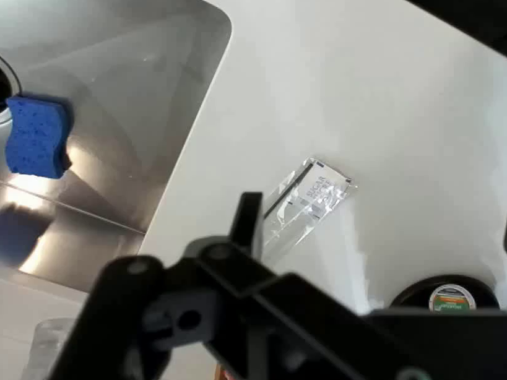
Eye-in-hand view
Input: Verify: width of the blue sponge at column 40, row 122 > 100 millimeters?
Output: nope
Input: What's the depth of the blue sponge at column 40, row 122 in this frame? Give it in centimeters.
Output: 61.2 centimeters
